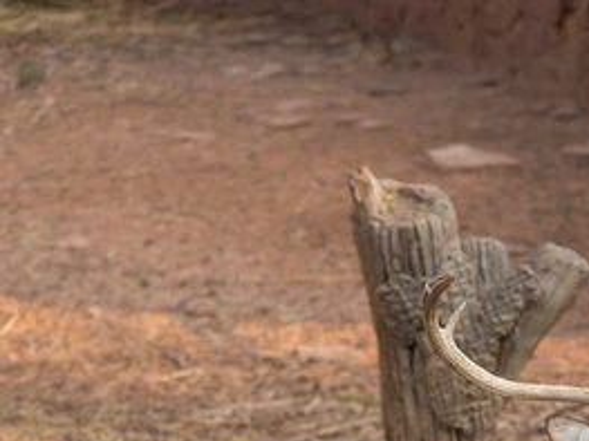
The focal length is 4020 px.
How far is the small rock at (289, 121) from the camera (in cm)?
3026.6
